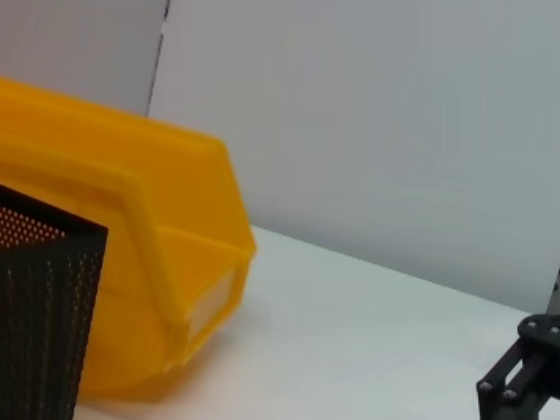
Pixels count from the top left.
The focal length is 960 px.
Q: How far from the camera would you say pixel <502, 416> is? Give it in cm. Round it.
A: 37
Q: How far back from the lens is pixel <239, 126>? Give it in cm. Round it.
A: 88
Q: Measured from the camera, is pixel <469, 162> farther than pixel <114, 409>?
A: yes
Q: Pixel <202, 315> or pixel <365, 364>, which one's closer?
A: pixel <202, 315>
Q: depth from camera for pixel <120, 0>
Give it in cm. Round it.
A: 80
Q: What is the Euclidean distance between pixel <239, 126> and pixel <469, 162>? Give it in cm. Round it.
A: 21
